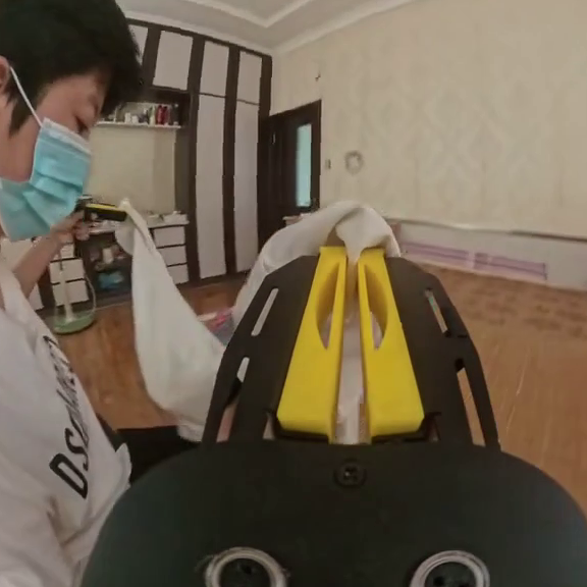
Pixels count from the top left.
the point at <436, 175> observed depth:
2.09 metres.
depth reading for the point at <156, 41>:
2.28 metres.
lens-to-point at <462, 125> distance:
1.78 metres.
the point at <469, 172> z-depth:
1.86 metres.
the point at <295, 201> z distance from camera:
3.52 metres.
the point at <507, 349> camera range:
0.97 metres.
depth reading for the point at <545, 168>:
1.39 metres.
